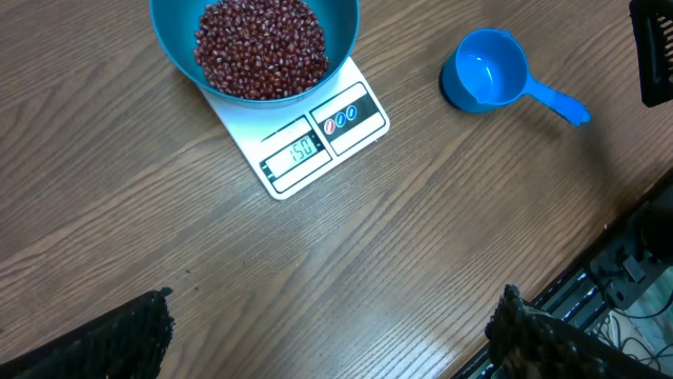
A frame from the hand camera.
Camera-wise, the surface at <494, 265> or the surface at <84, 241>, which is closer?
The surface at <84, 241> is nearer the lens.

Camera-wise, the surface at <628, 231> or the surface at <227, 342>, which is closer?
The surface at <227, 342> is nearer the lens.

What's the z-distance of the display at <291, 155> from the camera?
Depth: 0.353 m.

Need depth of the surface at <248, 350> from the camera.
The depth is 0.341 m.

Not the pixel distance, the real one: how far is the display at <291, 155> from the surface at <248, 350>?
I get 0.201 m.

